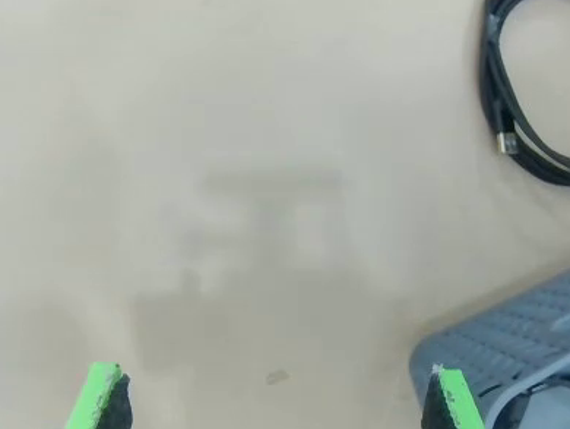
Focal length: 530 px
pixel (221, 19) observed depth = 31 cm
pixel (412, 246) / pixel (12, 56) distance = 28 cm
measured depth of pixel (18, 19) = 30 cm
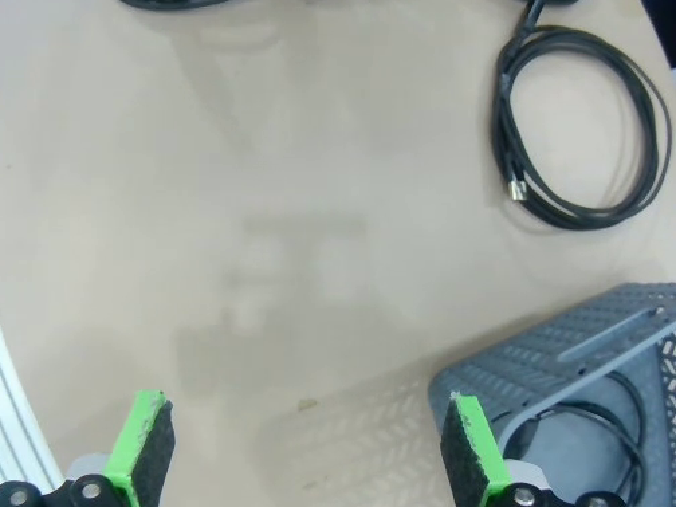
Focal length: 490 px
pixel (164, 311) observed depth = 30 cm
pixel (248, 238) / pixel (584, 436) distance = 30 cm
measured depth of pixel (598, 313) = 30 cm
